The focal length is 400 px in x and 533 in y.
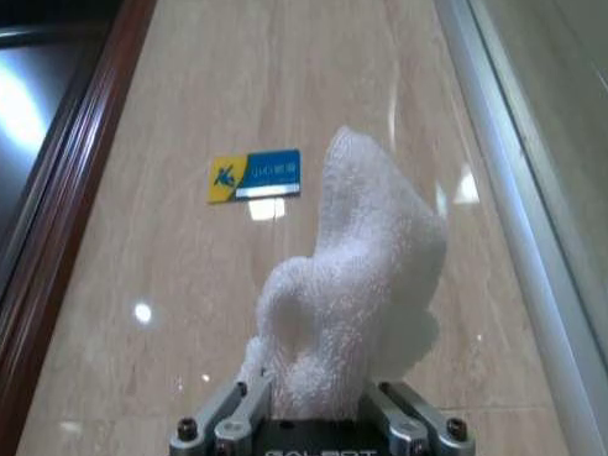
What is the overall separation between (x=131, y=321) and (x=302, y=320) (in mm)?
327

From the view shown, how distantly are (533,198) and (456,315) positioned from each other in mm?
125

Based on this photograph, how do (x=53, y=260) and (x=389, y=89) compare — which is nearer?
(x=53, y=260)

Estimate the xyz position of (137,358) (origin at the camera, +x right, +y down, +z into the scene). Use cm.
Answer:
(-17.4, 10.2, 40.7)

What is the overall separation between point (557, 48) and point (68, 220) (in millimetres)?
665

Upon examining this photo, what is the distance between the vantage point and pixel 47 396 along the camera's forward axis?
39.4 centimetres

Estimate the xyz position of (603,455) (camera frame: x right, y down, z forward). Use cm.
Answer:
(22.3, 12.7, 30.4)

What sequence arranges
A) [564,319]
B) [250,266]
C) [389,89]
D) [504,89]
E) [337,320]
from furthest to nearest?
[389,89]
[504,89]
[250,266]
[564,319]
[337,320]

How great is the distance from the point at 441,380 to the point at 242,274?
221mm

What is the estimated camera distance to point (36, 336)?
16.00 inches

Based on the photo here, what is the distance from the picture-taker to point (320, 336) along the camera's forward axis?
16.2 cm

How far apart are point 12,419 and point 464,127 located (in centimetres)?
56.7

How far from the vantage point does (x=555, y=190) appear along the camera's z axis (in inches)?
16.85

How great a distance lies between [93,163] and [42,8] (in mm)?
718

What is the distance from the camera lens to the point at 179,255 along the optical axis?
1.543 feet

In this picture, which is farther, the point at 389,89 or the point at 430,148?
the point at 389,89

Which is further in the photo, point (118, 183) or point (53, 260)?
point (118, 183)

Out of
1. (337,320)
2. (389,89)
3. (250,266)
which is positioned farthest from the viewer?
(389,89)

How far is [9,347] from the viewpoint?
1.325ft

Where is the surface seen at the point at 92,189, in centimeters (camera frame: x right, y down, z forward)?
(-28.3, -3.8, 52.1)

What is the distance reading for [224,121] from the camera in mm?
582

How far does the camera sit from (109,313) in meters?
0.438

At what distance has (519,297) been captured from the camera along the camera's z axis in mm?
409
